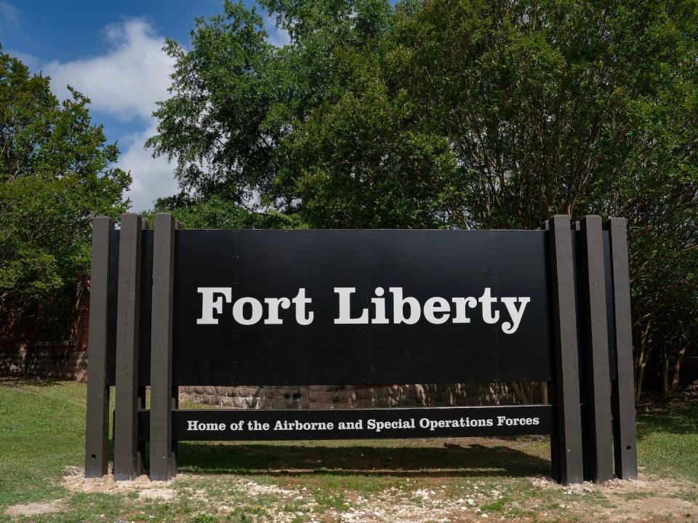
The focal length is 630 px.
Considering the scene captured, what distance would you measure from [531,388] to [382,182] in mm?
5464

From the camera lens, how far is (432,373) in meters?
7.75

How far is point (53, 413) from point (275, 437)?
27.5ft

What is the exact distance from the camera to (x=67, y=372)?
19922mm

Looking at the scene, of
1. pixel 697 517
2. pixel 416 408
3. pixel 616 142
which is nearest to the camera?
pixel 697 517

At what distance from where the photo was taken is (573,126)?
11.8m

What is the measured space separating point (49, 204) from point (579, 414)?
1472 centimetres

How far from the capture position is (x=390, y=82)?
14.6 meters

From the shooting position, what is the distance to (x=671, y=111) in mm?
10164

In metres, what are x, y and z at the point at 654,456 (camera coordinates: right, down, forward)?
(4.57, 2.91, 9.40)

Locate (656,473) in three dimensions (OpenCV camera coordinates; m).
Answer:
(4.01, 2.75, 8.18)

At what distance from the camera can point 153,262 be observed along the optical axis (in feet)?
24.8

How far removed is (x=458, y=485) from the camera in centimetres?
746

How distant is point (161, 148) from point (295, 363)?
1983cm

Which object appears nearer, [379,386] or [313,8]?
[379,386]

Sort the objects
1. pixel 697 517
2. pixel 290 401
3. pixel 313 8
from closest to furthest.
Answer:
pixel 697 517 → pixel 290 401 → pixel 313 8

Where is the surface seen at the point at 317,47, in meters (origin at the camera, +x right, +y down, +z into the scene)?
(-1.05, -7.13, 20.95)

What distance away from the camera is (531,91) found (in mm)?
11727

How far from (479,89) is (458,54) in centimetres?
82

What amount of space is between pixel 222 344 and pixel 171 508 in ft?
6.56

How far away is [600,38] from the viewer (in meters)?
11.5

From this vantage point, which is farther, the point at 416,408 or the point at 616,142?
the point at 616,142
